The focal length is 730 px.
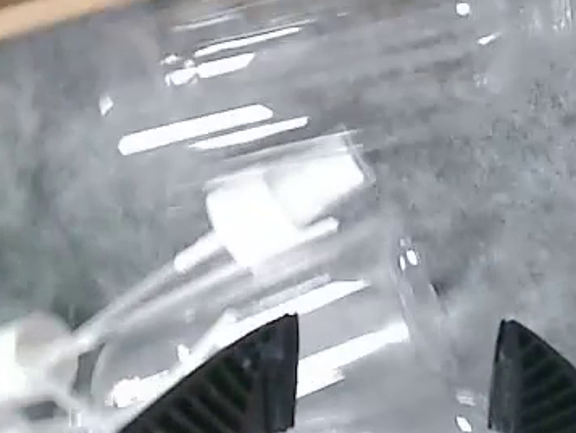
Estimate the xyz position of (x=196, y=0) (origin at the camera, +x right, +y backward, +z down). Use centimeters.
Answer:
(-2.4, -19.8, -5.7)

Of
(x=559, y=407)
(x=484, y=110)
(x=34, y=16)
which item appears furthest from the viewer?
(x=484, y=110)

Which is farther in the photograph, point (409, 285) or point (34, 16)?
point (409, 285)

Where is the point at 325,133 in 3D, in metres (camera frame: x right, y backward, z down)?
(0.010, -0.202, -0.023)

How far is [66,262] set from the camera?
0.753 ft

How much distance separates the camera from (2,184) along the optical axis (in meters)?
0.23

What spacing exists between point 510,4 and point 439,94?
29mm

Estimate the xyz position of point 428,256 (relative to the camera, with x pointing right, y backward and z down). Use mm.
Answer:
(41, -208, 11)

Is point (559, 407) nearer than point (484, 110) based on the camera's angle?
Yes

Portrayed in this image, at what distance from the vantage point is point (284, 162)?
207 millimetres

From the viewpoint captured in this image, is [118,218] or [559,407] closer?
[559,407]

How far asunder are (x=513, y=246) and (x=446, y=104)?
0.150 ft

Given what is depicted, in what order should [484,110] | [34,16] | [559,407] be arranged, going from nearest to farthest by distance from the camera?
1. [559,407]
2. [34,16]
3. [484,110]

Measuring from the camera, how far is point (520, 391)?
0.11 meters

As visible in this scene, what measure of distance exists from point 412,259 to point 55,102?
0.11 metres

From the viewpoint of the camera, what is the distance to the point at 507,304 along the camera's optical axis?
20.9cm

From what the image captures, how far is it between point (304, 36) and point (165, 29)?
0.04m

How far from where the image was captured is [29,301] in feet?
0.77

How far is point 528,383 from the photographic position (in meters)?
0.11

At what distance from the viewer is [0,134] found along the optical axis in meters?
0.22

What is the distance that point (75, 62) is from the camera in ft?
0.69

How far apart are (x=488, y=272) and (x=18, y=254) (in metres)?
0.14
